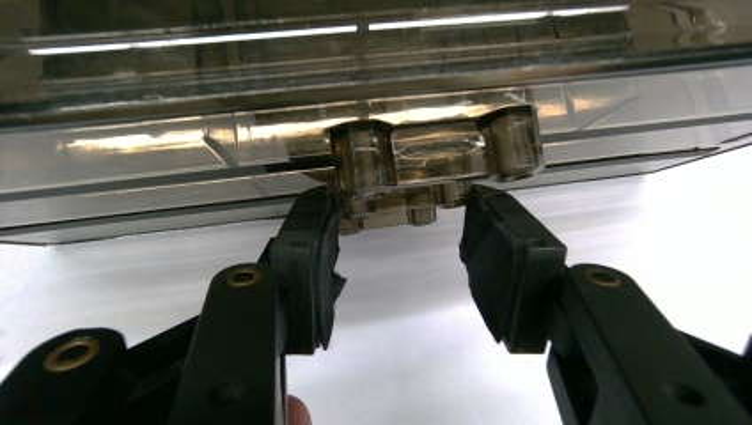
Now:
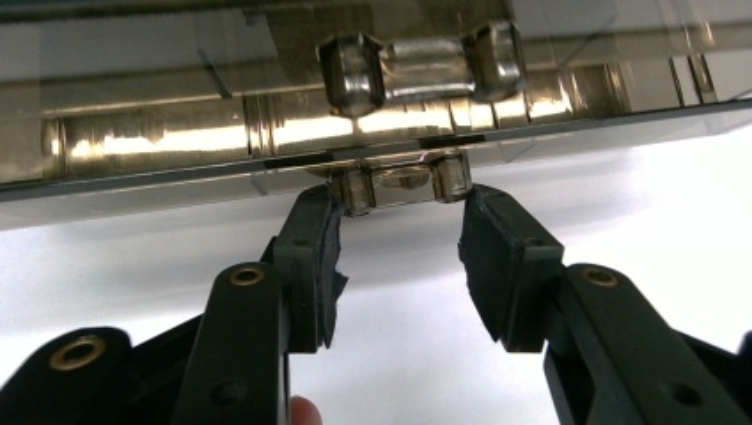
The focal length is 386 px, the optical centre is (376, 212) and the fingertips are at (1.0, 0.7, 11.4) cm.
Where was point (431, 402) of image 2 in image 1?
[430, 407]
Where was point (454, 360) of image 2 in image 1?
[454, 365]
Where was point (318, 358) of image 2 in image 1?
[316, 362]
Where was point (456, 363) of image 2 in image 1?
[456, 368]
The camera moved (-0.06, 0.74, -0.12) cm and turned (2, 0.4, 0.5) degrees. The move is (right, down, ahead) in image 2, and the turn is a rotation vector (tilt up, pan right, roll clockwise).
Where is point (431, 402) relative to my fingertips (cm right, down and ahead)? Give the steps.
In image 1: (430, 407)
Lens distortion: small
With the camera's turn undone = (430, 407) rotated by (-2, -0.4, -0.5) degrees = (430, 424)
Parallax in y = 424 − 402 = 22 px
Pixels from centre = 424 − 212 = 212 px
Depth = (focal length × move down − pixels from centre × move ahead) / parallax = (386 × 0.74 − 212 × (-0.12)) / 22 = (285.64 − (-25.44)) / 22 = 311.08 / 22 = 14.1 cm
Right of the camera = (x − centre x) × depth / focal length = (431 − 376) × 14.1 / 386 = 2.0 cm
Down from the camera = (y − centre y) × depth / focal length = (402 − 212) × 14.1 / 386 = 6.9 cm
Offset = (right, down, depth) − fingertips = (2.0, 6.9, 14.1) − (1.0, 0.7, 11.4) = (1.0, 6.2, 2.7) cm
Would the fingertips close on that exact spot? no
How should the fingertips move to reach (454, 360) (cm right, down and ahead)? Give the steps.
In image 1: (454, 365)
Lens distortion: small
With the camera's turn undone = (454, 365) rotated by (-2, -0.4, -0.5) degrees = (454, 380)
Parallax in y = 380 − 360 = 20 px
Pixels from centre = 380 − 212 = 168 px
Depth = (focal length × move down − pixels from centre × move ahead) / parallax = (386 × 0.74 − 168 × (-0.12)) / 20 = (285.64 − (-20.16)) / 20 = 305.8 / 20 = 15.3 cm
Right of the camera = (x − centre x) × depth / focal length = (454 − 376) × 15.3 / 386 = 3.1 cm
Down from the camera = (y − centre y) × depth / focal length = (360 − 212) × 15.3 / 386 = 5.9 cm
Offset = (right, down, depth) − fingertips = (3.1, 5.9, 15.3) − (1.0, 0.7, 11.4) = (2.1, 5.2, 3.9) cm
Would the fingertips close on that exact spot? no
